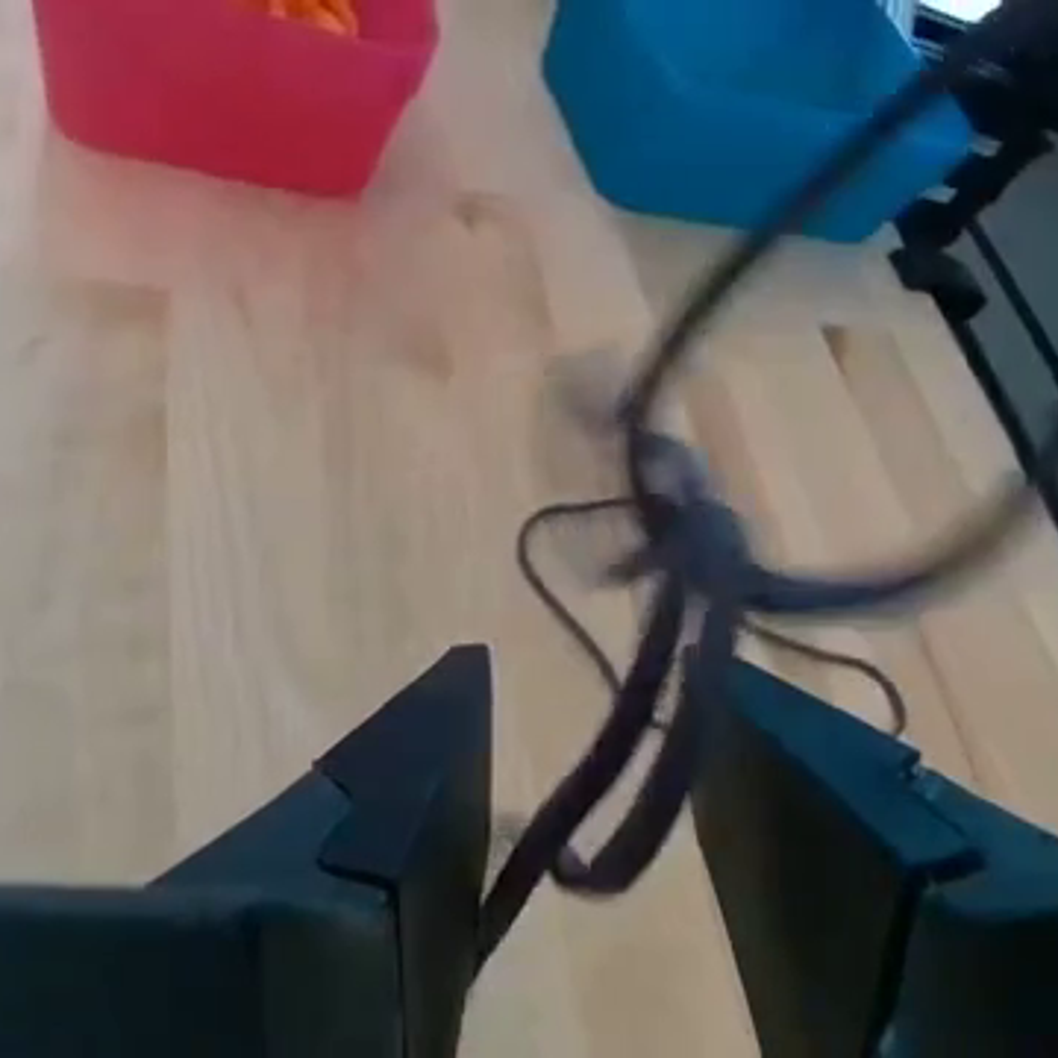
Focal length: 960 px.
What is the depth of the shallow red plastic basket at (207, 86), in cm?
30.8
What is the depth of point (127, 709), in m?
0.23
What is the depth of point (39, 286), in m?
0.28
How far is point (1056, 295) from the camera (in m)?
2.41
